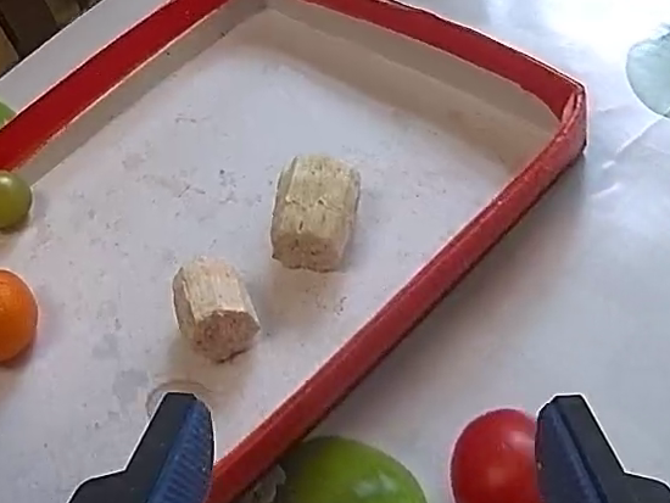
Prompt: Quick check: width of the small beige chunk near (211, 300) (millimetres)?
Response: about 24 millimetres

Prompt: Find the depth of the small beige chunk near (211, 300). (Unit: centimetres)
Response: about 23 centimetres

